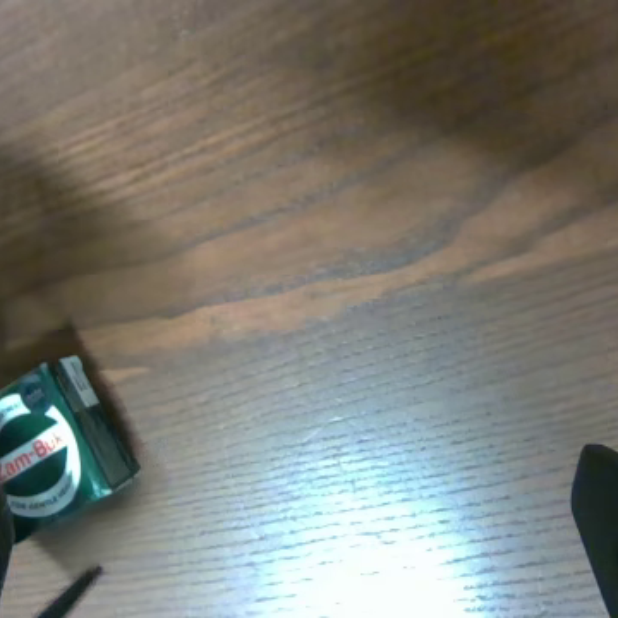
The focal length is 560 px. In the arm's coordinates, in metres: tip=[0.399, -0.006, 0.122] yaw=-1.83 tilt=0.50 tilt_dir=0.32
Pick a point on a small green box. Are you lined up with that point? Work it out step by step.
Small green box: at (40, 438)
Going straight down, the gripper lands at: (370, 388)
Gap right in the picture ≈ -0.139 m
Gap up in the picture ≈ -0.026 m
Picture right, in the arm's axes = (cos(yaw), sin(yaw)) = (cos(-1.83), sin(-1.83)) = (-0.256, -0.967)
Picture up, in the arm's axes = (-sin(yaw), cos(yaw)) = (0.967, -0.256)
Move = gap right × picture right + gap up × picture up = -0.139 × (-0.256, -0.967) + (-0.026) × (0.967, -0.256) = (0.010, 0.141) m
Target = tip + move = (0.399, -0.006) + (0.010, 0.141) = (0.409, 0.135) m
Distance to move = √(0.010² + 0.141²) = 0.141 m
Lined up (within 0.02 m)? 0.141 ≥ 0.02, so no
